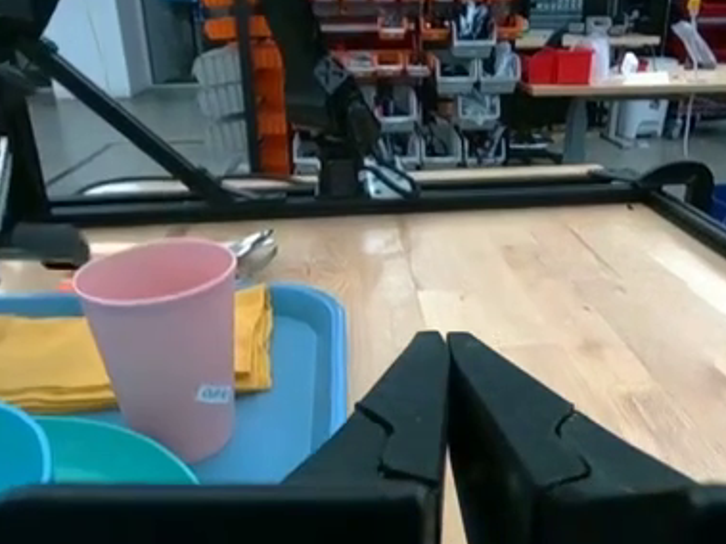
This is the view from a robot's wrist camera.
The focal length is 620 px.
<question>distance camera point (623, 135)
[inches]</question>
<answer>About 138.8 in.</answer>
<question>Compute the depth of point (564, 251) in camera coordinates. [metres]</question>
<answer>About 0.578 m.</answer>
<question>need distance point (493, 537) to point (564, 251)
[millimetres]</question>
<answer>About 536 mm.</answer>
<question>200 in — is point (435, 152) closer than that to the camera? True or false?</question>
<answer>True.</answer>
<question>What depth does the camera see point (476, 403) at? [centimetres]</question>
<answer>About 7.7 cm.</answer>
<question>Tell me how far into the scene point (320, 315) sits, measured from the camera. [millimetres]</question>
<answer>About 457 mm.</answer>
